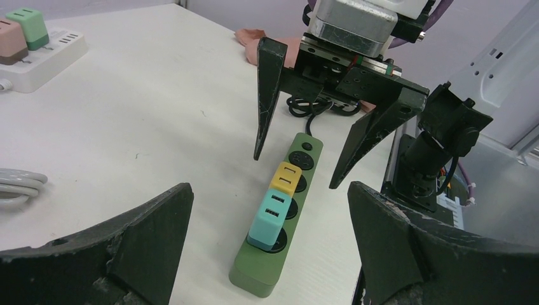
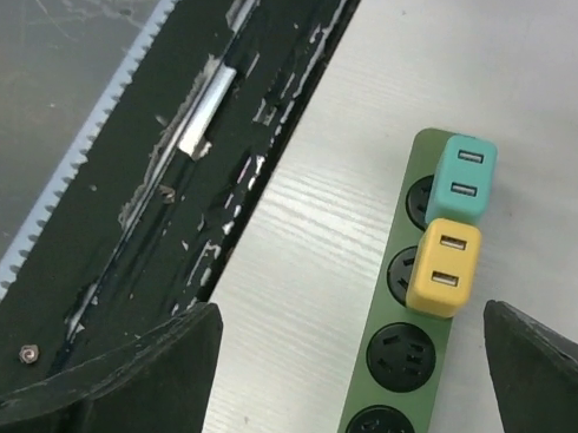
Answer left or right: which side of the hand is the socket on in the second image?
right

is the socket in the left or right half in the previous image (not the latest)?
left

